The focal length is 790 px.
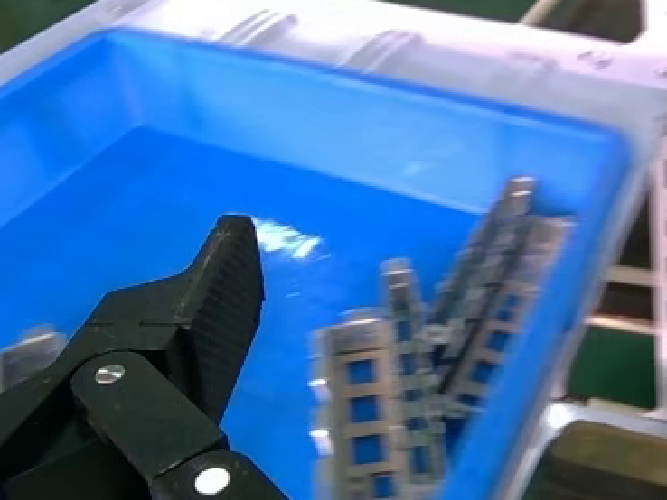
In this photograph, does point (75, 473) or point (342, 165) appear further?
point (342, 165)

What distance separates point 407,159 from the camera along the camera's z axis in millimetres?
488

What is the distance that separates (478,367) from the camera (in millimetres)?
354

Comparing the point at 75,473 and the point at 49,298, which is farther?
the point at 49,298

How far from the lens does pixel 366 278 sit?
1.473 feet

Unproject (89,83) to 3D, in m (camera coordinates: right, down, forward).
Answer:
(-0.167, -0.117, 0.575)

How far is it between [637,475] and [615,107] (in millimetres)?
284

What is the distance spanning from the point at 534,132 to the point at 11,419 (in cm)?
36.1

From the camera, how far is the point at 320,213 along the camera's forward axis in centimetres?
50.1

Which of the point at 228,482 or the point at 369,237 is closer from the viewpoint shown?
the point at 228,482

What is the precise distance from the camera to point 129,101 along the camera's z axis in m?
0.602

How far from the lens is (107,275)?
487mm

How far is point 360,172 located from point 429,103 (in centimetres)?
8.0

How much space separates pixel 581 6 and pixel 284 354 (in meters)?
1.220

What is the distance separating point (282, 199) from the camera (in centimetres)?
51.7

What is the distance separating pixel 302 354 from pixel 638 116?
0.304 m

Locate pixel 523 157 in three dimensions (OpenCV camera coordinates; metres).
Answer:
(0.109, -0.053, 0.438)

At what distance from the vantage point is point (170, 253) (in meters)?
0.494

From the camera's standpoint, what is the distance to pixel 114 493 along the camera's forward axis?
0.115m

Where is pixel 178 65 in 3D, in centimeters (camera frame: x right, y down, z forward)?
(-10.5, -12.8, 55.9)

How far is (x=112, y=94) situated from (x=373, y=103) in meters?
0.215

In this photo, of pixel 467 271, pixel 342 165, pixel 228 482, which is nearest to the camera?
pixel 228 482

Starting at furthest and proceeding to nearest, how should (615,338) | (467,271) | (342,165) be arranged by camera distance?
(615,338), (342,165), (467,271)
